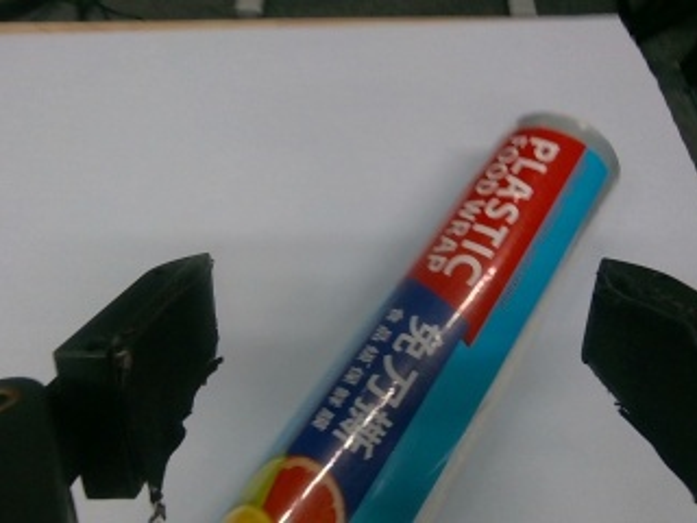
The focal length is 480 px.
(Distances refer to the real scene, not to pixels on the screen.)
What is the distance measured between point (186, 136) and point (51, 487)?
0.261 m

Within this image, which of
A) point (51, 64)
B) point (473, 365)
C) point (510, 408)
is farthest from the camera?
point (51, 64)

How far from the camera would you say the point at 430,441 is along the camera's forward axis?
0.496 feet

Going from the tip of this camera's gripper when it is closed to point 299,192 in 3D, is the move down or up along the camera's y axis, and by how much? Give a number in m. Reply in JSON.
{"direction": "up", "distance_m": 0.044}

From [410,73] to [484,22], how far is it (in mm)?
75

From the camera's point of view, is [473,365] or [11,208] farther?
[11,208]

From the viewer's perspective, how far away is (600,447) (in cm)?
20.2

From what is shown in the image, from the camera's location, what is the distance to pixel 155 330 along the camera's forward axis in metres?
0.072

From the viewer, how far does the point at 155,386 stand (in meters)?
0.072

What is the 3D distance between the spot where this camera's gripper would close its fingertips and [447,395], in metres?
0.063

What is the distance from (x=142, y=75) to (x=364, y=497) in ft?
0.940

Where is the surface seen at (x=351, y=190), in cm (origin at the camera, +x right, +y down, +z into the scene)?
(0.2, -3.9, 26.4)

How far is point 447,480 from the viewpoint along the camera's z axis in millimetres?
153

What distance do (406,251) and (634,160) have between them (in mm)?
152

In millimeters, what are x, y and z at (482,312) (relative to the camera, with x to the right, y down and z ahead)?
(48, 18, 168)

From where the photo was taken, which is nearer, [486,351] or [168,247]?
[486,351]

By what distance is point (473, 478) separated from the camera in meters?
0.197

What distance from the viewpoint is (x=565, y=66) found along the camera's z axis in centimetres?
31.1

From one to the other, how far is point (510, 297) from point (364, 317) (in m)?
0.077

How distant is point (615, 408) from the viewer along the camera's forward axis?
210 millimetres

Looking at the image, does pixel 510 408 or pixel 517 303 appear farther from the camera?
pixel 510 408

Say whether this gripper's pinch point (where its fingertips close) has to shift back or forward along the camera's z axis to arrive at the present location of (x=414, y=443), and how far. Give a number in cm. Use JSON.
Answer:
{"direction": "forward", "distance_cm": 3.7}

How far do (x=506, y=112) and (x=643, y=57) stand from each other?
0.116 metres

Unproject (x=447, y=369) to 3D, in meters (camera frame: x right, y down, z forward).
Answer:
(0.033, 0.036, 0.159)

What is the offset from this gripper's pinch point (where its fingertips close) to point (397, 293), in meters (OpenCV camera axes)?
(0.009, 0.005, 0.065)

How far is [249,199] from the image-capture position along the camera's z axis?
0.261 metres

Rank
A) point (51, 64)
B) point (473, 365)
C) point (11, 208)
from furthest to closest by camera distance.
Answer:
point (51, 64)
point (11, 208)
point (473, 365)
